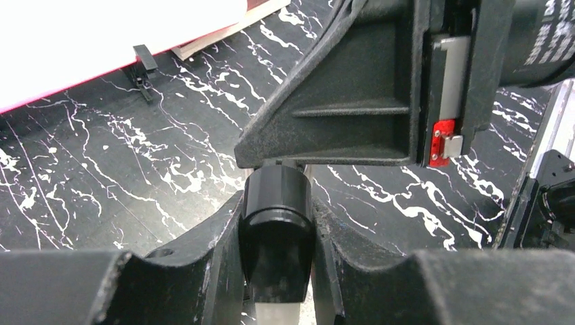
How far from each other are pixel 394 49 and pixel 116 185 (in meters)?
0.285

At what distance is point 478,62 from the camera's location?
0.322 feet

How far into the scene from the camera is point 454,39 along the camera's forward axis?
0.098 metres

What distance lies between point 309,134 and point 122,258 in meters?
0.106

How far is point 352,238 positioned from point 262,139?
0.067 m

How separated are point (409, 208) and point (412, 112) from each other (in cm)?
27.1

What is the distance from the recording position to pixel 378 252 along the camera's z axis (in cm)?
7.6

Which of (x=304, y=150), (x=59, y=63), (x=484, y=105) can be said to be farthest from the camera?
(x=59, y=63)

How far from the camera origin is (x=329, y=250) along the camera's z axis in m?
0.084

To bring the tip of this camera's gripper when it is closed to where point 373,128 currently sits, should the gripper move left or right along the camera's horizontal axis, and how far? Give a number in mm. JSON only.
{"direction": "right", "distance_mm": 43}

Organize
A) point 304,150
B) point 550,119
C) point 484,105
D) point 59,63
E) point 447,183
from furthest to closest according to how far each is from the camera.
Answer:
point 550,119, point 447,183, point 59,63, point 304,150, point 484,105

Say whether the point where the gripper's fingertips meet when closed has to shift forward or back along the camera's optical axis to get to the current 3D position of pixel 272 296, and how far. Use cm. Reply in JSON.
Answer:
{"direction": "back", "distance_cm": 3.2}

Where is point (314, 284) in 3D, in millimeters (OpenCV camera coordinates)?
(13, 47, 114)

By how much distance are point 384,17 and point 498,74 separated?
44 mm

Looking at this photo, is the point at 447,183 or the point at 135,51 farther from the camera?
the point at 447,183

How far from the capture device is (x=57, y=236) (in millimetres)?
265

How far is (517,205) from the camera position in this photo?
0.390 meters

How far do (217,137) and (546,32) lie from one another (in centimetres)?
29.3

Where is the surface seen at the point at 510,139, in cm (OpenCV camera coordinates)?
(34.8, -3.9, 44.2)

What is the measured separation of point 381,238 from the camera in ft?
1.085

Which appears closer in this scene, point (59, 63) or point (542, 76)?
point (542, 76)

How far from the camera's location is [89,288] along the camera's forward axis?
3.2 cm

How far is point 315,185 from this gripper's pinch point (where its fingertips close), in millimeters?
196

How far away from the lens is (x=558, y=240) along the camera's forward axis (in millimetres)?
374

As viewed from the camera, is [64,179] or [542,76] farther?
[64,179]

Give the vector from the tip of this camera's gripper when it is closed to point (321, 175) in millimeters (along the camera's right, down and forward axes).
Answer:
(49, -6, 199)

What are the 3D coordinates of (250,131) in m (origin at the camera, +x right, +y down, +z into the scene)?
(-0.015, -0.016, 0.136)
